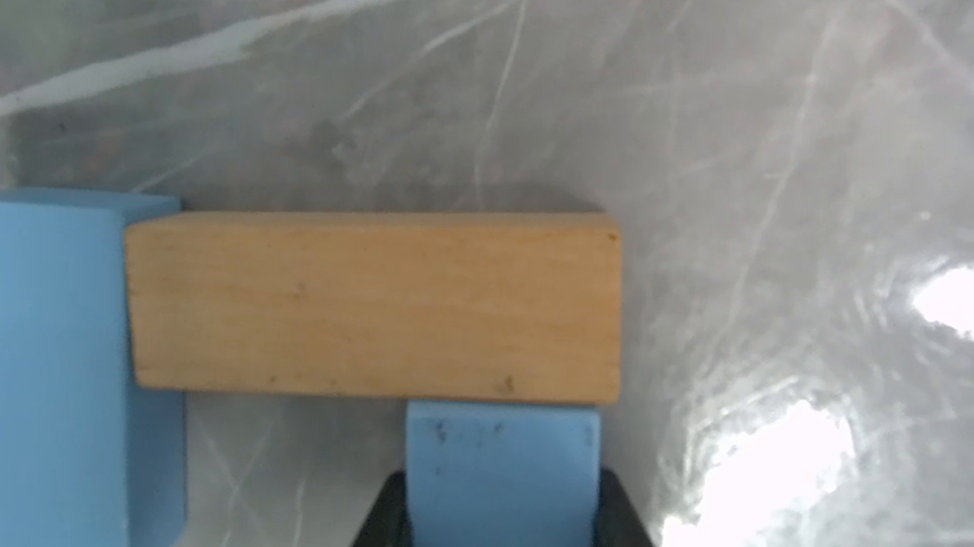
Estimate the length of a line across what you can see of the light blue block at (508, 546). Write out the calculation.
Actual size ≈ 2.5 cm
Opposite edges: (412, 546), (593, 546)
Apparent size = 593 - 412 = 181 px
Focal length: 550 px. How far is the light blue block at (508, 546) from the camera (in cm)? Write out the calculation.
Depth = focal length × actual size / apparent size = 550 × 2.5 / 181 = 7.6 cm
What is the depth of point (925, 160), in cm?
8.0
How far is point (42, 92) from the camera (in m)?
0.091
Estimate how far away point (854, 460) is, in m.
0.086
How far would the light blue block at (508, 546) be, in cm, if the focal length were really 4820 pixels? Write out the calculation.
Depth = focal length × actual size / apparent size = 4820 × 2.5 / 181 = 66.6 cm
